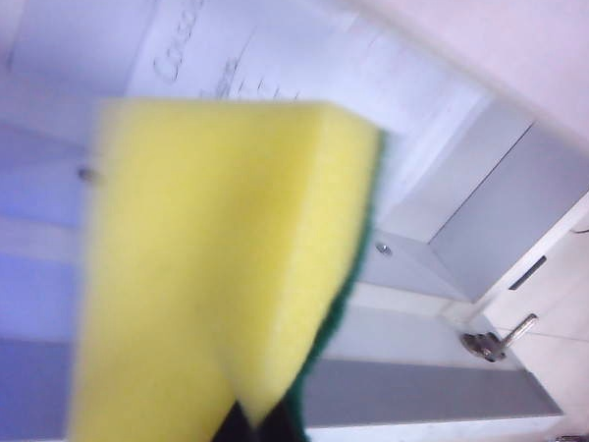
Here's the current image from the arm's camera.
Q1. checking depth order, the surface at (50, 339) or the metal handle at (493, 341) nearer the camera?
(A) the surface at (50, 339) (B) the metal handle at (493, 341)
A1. A

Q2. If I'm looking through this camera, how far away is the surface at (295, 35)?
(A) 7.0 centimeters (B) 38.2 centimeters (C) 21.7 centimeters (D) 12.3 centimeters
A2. C

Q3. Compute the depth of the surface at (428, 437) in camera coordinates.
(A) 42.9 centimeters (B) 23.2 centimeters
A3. B

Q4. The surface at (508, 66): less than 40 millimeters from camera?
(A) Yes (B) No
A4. B

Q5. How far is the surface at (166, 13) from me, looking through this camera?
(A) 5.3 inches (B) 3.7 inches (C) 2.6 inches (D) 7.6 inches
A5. D

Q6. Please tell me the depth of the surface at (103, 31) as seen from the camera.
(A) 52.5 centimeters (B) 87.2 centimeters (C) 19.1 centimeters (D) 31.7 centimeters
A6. C

